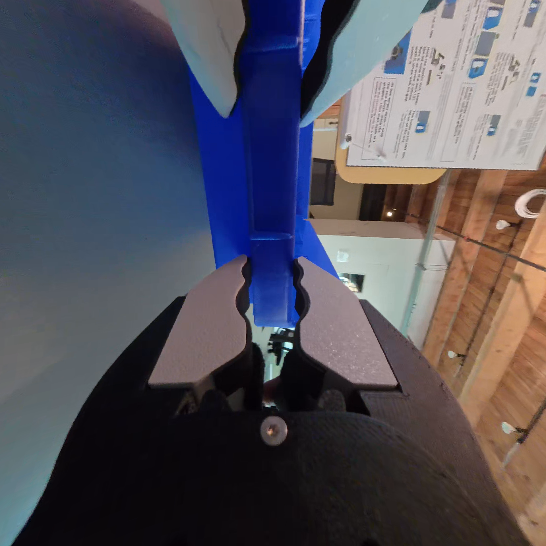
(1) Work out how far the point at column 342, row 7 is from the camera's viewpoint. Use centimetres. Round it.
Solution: About 7 centimetres.
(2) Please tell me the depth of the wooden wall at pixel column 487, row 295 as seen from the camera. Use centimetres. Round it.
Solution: It's 346 centimetres away.
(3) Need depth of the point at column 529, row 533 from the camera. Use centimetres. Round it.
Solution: 240 centimetres, roughly.
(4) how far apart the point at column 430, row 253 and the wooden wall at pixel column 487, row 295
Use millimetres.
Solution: Just about 1208 millimetres.
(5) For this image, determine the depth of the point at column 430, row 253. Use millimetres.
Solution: Close to 4407 millimetres.
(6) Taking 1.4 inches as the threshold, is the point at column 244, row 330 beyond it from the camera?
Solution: yep
